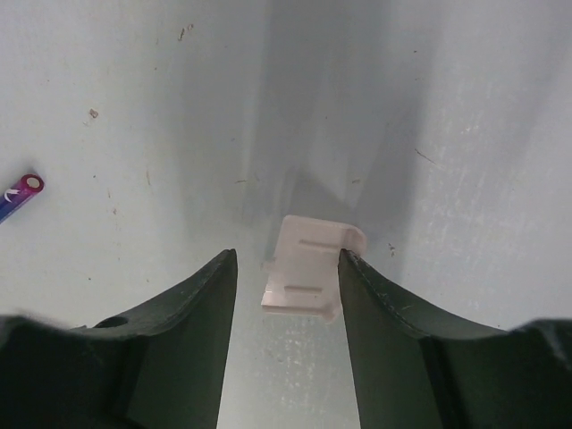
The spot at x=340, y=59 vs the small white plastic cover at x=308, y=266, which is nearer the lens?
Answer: The spot at x=340, y=59
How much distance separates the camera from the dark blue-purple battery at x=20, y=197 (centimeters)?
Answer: 17.6 cm
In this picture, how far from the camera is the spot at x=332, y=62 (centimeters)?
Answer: 12.7 cm
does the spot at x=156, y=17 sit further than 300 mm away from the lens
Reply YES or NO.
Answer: NO
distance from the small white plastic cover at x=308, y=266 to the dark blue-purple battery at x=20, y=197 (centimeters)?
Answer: 15.0 cm
